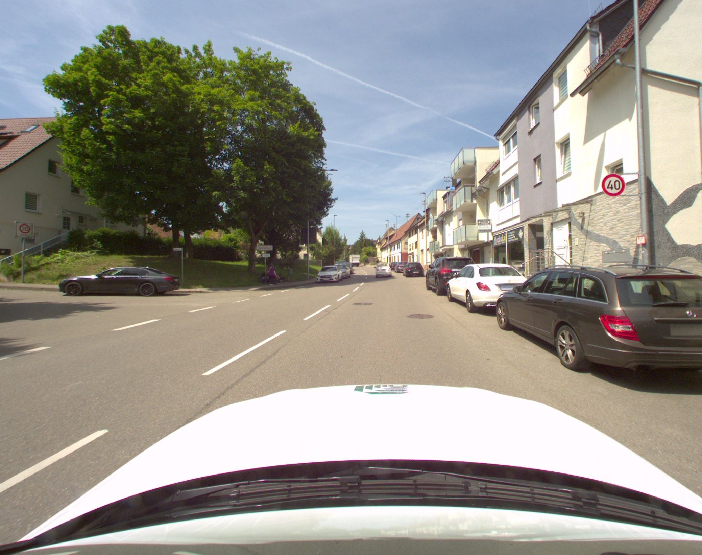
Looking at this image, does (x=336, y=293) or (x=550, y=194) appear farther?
(x=336, y=293)

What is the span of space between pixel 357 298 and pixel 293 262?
27710 mm

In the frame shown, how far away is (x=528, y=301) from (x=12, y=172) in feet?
100

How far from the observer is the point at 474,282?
937cm

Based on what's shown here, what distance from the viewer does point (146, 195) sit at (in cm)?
2209

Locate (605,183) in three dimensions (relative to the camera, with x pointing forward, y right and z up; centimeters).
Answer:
(767, 642, 234)

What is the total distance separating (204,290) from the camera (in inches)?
813

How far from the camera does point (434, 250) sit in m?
35.4

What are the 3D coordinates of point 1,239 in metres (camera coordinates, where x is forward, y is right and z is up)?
(22.05, -21.50, 2.36)

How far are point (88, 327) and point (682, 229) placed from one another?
15.6 metres

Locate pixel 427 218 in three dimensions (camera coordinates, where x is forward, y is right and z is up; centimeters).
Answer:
(4575, 1112, 836)

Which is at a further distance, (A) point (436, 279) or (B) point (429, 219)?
(B) point (429, 219)

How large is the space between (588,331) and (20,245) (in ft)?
102

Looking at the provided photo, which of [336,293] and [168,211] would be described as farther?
[168,211]

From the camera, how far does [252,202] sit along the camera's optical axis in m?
26.7

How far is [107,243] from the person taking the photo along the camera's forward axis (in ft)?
84.0

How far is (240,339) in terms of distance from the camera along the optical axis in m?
7.14

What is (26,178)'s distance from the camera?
23.2m

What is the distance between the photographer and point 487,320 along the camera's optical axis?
846 centimetres

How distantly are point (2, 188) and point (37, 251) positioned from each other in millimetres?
4139

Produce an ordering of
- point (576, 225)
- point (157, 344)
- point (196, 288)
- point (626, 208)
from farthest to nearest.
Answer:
point (196, 288), point (576, 225), point (626, 208), point (157, 344)

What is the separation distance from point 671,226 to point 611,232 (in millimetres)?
1465

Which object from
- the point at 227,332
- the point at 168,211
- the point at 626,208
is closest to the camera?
the point at 227,332
